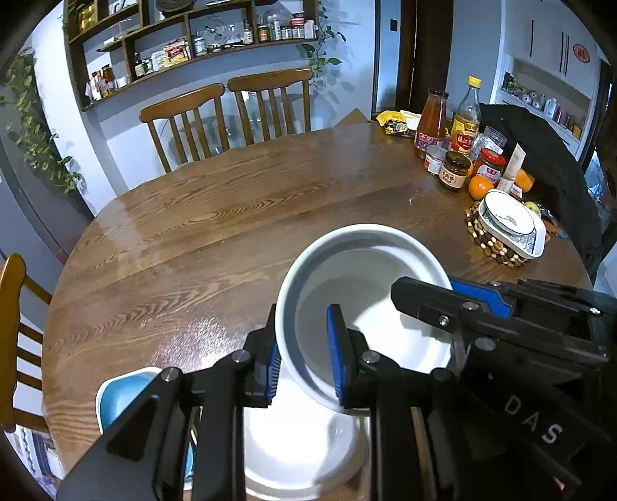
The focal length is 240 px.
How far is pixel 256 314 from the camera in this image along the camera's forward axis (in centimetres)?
27.4

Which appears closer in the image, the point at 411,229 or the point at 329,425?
the point at 329,425

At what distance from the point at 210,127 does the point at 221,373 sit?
136.1 cm

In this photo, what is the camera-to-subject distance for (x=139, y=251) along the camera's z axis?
34.9 cm

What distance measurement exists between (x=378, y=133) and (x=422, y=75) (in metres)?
2.998

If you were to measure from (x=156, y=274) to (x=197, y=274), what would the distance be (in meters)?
0.080

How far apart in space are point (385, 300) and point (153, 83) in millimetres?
1420

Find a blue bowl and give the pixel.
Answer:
(120, 393)

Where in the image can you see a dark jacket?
(540, 154)

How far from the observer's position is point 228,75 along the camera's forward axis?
0.953m

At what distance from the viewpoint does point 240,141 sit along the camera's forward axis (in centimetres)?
122.9

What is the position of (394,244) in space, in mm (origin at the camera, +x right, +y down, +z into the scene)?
(42, -4, 111)

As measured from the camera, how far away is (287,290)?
0.307 feet

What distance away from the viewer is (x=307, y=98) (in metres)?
1.055

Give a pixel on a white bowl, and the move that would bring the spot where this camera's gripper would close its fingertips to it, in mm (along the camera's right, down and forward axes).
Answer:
(359,285), offset (28, -16, 1)

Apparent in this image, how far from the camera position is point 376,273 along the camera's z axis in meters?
0.127

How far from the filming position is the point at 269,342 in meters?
0.086

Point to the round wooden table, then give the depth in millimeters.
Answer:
(231, 231), 366 millimeters

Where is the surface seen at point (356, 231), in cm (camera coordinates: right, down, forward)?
(2.1, -1.0, 10.6)

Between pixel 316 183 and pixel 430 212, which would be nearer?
pixel 430 212

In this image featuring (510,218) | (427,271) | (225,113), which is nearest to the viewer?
(427,271)
